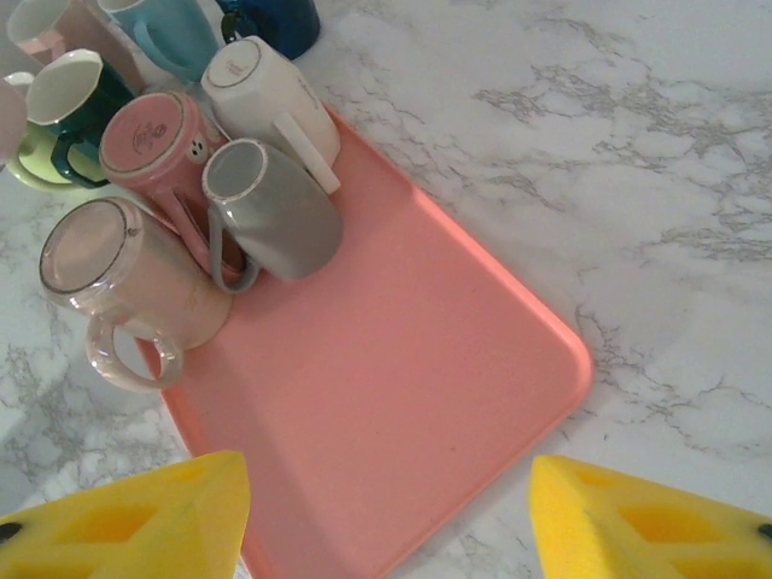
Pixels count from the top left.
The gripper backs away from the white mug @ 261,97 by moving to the right.
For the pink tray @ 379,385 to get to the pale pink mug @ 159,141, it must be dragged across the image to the left.
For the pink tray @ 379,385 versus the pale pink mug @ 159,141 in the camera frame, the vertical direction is down.
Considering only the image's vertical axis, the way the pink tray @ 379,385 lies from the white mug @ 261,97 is down.
